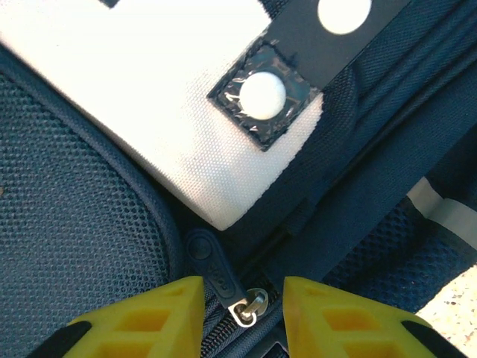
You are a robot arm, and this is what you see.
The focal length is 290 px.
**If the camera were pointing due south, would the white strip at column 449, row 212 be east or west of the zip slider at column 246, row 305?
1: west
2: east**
1: west

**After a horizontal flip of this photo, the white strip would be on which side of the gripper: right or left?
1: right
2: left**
2: left

